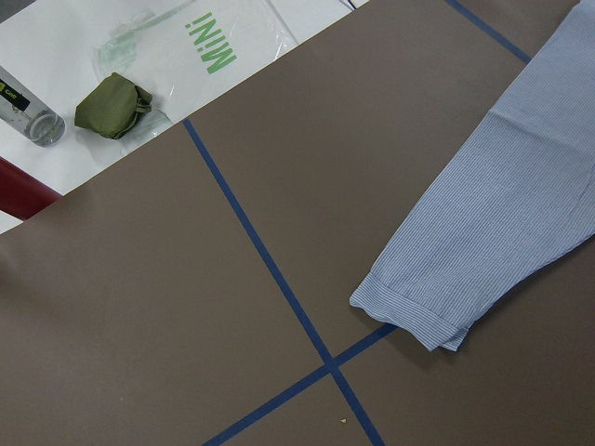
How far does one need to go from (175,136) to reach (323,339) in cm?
35.2

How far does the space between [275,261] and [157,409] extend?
0.661ft

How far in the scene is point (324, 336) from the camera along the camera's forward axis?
45.2 centimetres

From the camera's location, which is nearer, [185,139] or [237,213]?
[237,213]

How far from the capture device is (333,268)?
480 millimetres

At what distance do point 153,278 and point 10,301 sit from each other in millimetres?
203

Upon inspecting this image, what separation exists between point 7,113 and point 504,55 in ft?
2.52

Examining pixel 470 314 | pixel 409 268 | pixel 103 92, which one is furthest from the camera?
pixel 103 92

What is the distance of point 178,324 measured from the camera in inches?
19.43

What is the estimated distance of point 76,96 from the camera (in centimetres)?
83.6

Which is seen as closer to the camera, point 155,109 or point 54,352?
point 54,352

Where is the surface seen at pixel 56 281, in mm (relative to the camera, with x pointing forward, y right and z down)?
(555, -310, 71)

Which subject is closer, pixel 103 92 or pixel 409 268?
pixel 409 268

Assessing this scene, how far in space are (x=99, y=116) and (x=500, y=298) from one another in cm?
67.9

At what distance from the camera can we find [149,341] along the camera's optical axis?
494mm

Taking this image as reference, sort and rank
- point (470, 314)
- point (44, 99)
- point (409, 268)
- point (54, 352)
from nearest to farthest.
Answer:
point (470, 314), point (409, 268), point (54, 352), point (44, 99)

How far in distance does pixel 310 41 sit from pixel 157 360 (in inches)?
18.53

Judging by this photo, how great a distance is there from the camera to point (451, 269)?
446 millimetres

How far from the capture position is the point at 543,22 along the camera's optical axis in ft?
1.79

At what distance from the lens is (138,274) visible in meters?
0.53

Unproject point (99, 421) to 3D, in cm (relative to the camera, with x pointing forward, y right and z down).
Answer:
(46.9, -21.7, 21.3)

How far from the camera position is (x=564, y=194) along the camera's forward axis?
45.3 centimetres

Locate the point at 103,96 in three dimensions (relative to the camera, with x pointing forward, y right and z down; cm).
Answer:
(76.3, -34.3, -22.9)
